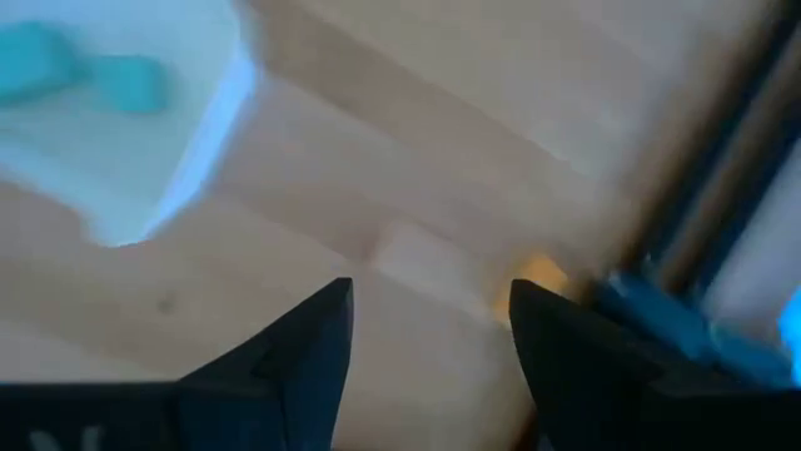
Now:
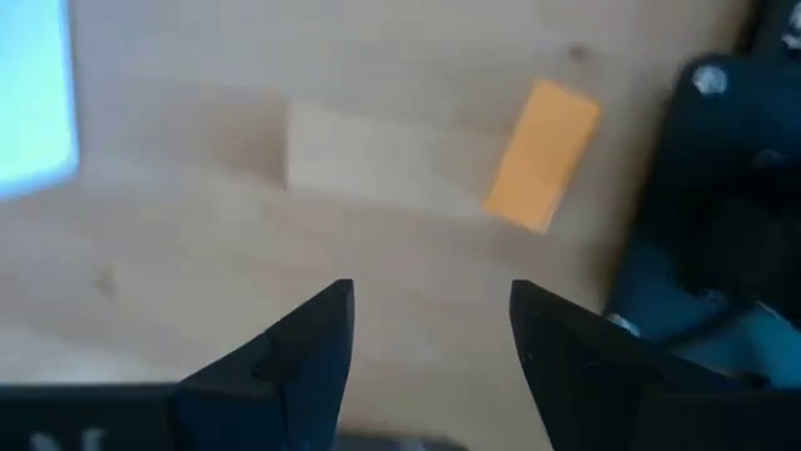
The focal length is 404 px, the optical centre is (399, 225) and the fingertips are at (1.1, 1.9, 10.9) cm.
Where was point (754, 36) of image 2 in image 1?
[634, 264]
